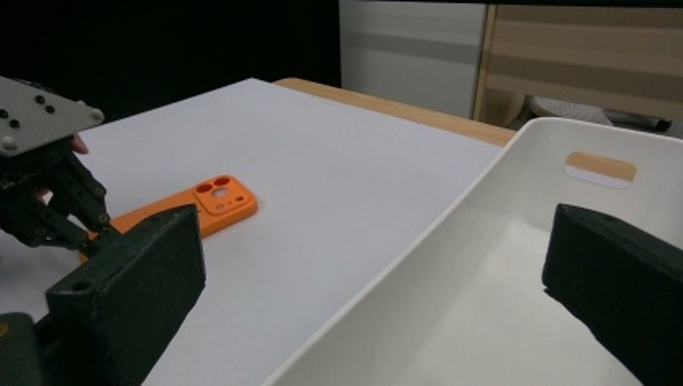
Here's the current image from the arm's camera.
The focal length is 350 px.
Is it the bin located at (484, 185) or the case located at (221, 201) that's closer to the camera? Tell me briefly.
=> Going with the bin.
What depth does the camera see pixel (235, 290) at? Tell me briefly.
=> 26.0 cm, roughly.
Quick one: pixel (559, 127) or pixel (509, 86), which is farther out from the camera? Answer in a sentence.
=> That's pixel (509, 86).
